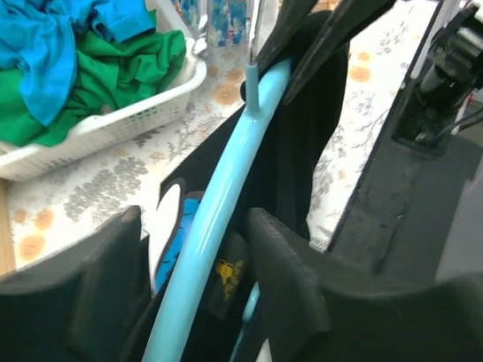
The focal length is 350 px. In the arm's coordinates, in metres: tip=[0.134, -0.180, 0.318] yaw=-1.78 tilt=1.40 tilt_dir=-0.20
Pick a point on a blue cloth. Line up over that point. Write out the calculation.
Blue cloth: at (24, 7)
Spot straight below the gripper: (211, 314)
Gap right in the image ≈ -0.220 m
Gap up in the image ≈ 0.324 m
Image right, in the arm's axes = (cos(yaw), sin(yaw)) = (cos(-1.78), sin(-1.78)) = (-0.208, -0.978)
Image up, in the arm's axes = (-sin(yaw), cos(yaw)) = (0.978, -0.208)
Move = gap right × image right + gap up × image up = -0.220 × (-0.208, -0.978) + 0.324 × (0.978, -0.208) = (0.363, 0.148) m
Target = tip + move = (0.134, -0.180) + (0.363, 0.148) = (0.497, -0.032) m
Length of the move = √(0.363² + 0.148²) = 0.392 m
Lined up before the move (within 0.02 m)? 0.392 ≥ 0.02, so no
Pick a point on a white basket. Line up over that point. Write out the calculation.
White basket: at (97, 133)
Spot straight below the gripper: (211, 314)
Gap right in the image ≈ -0.146 m
Gap up in the image ≈ 0.213 m
Image right, in the arm's axes = (cos(yaw), sin(yaw)) = (cos(-1.78), sin(-1.78)) = (-0.208, -0.978)
Image up, in the arm's axes = (-sin(yaw), cos(yaw)) = (0.978, -0.208)
Move = gap right × image right + gap up × image up = -0.146 × (-0.208, -0.978) + 0.213 × (0.978, -0.208) = (0.239, 0.098) m
Target = tip + move = (0.134, -0.180) + (0.239, 0.098) = (0.373, -0.082) m
Length of the move = √(0.239² + 0.098²) = 0.258 m
Lined up before the move (within 0.02 m)? 0.258 ≥ 0.02, so no
